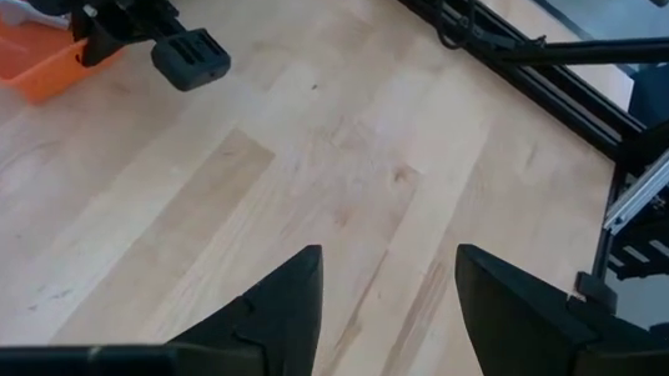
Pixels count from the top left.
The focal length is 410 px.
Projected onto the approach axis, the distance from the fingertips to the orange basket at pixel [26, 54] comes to 0.268 metres.
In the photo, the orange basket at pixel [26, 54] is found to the left of the gripper.
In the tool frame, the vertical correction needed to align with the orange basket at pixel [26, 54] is 0.046 metres up.
